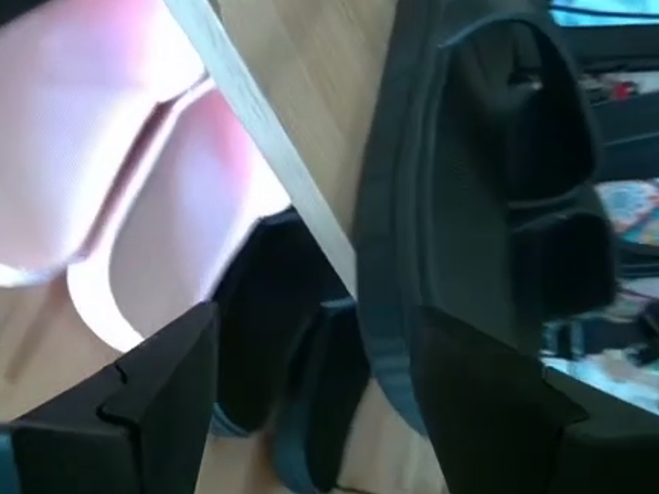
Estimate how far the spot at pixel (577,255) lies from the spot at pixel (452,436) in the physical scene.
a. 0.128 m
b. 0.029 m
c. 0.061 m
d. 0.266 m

d.

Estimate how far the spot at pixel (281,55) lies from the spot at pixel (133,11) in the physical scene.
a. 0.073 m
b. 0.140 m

b.

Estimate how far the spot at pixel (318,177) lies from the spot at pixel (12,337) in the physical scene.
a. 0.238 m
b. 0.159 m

b.

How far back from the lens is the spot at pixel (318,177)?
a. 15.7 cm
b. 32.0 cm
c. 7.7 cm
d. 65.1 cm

a.

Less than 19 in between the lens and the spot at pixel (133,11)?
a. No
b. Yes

b.

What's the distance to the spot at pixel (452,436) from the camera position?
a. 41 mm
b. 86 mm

b.

